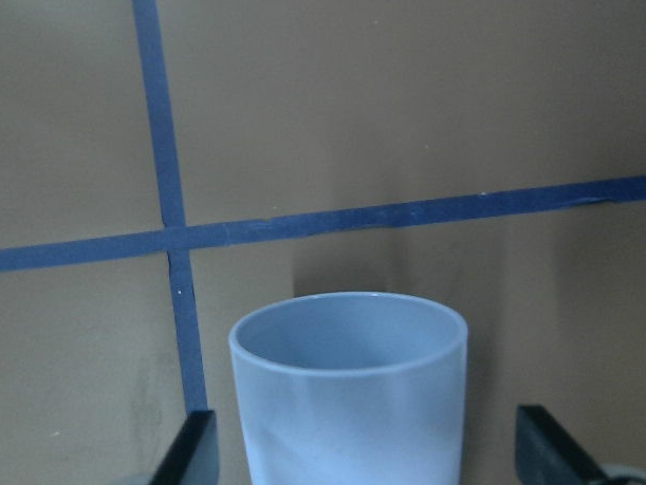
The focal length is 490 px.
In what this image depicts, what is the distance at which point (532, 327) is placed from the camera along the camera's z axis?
20.0 cm

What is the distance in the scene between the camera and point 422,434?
0.451 feet

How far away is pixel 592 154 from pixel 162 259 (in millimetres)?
181

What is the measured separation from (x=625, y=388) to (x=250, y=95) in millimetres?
195

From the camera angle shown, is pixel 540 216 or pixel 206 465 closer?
pixel 206 465

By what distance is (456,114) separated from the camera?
0.643 ft

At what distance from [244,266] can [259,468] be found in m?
0.082

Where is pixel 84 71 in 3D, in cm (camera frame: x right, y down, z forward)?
(-10.0, -7.2, 20.5)

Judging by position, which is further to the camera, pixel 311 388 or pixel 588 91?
pixel 588 91

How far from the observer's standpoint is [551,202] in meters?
0.196

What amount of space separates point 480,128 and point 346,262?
0.250ft

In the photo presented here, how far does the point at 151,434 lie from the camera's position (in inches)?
8.46

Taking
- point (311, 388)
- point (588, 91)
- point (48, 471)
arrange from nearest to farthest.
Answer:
point (311, 388)
point (588, 91)
point (48, 471)

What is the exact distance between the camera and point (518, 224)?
0.197m

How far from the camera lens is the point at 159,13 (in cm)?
20.1

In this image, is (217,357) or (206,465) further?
(217,357)

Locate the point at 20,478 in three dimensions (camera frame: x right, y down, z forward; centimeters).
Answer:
(-13.7, 10.7, 22.1)

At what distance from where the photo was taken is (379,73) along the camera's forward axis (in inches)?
7.75

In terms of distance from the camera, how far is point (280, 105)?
0.658ft

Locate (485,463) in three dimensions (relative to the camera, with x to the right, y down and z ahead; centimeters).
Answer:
(6.8, 9.3, 20.5)

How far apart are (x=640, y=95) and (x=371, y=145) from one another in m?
0.106

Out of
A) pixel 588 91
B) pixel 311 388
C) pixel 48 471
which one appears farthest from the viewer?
pixel 48 471

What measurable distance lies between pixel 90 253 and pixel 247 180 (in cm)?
7.5
